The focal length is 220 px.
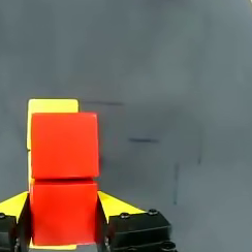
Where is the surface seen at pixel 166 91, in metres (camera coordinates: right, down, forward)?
(0.048, -0.039, 0.247)

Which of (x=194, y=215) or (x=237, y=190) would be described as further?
(x=237, y=190)

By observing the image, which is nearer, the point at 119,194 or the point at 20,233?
the point at 20,233

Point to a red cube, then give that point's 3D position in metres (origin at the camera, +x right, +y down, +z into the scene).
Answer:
[62,219], at (-0.026, 0.042, 0.089)

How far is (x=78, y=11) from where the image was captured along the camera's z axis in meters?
0.226

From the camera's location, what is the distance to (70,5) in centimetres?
22.4

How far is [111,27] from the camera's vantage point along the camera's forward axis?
23.6 cm

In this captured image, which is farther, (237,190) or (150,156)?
(237,190)

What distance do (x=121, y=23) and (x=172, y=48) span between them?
69 millimetres

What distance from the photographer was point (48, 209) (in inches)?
3.43

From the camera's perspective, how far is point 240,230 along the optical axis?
0.881 ft

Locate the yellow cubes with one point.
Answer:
(52,107)

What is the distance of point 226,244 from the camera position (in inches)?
10.22

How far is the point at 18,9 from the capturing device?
8.05 inches

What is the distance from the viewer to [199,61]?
268mm

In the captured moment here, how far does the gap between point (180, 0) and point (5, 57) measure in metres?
0.250

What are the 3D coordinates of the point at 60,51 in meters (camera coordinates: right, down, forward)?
(-0.067, -0.080, 0.215)

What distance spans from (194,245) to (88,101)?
22.3 cm

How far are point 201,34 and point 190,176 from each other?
0.187m
